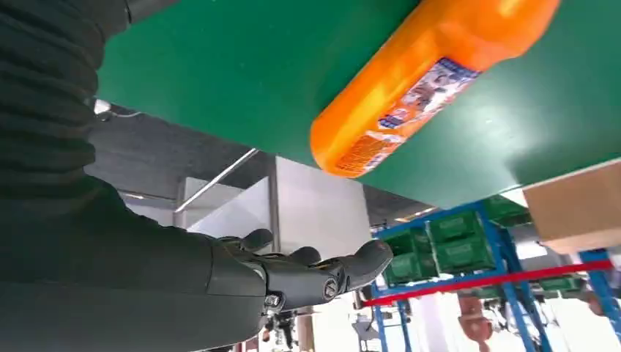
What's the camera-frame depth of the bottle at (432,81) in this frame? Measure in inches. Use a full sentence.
The bottle at (432,81) appears at a camera distance of 9.5 inches.

